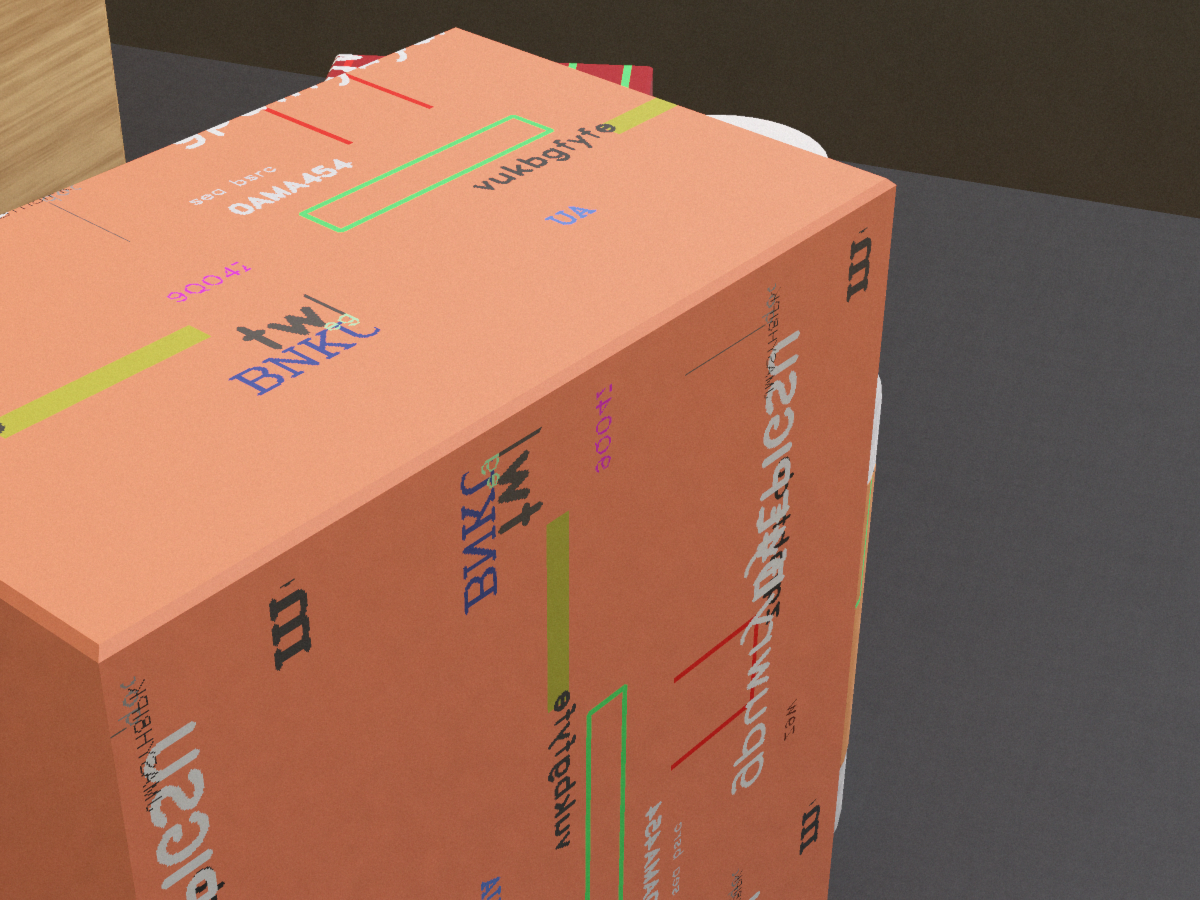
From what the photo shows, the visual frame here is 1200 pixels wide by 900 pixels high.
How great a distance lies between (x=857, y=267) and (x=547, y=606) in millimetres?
50

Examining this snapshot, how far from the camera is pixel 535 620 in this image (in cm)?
19.0

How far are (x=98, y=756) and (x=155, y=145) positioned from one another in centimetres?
44.5

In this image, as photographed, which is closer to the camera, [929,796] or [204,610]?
[204,610]

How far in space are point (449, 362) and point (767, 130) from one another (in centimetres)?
13.3

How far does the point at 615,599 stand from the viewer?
19.9 cm

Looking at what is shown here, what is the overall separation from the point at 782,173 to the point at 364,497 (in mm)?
69

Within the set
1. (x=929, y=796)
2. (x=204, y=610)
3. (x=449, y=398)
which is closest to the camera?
(x=204, y=610)

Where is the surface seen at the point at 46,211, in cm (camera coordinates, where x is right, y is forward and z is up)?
(-5.4, 20.4, 2.3)

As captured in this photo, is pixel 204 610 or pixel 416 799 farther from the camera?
pixel 416 799

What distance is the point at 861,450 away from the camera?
0.749ft

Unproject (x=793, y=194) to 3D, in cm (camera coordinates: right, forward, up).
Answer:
(1.9, 20.8, 2.6)

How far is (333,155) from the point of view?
0.705 ft

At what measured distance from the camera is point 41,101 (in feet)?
1.52

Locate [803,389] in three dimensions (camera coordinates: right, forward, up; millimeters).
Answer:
(21, 213, 6)

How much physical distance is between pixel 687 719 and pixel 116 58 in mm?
461

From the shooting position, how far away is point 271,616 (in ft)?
0.53

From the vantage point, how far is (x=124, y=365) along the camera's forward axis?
7.07 inches

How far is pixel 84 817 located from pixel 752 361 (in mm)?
79

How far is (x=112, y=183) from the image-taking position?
8.23 inches

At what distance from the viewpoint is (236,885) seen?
0.17m

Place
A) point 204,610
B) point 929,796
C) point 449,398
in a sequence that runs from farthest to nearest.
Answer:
point 929,796, point 449,398, point 204,610

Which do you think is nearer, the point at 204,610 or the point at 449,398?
the point at 204,610
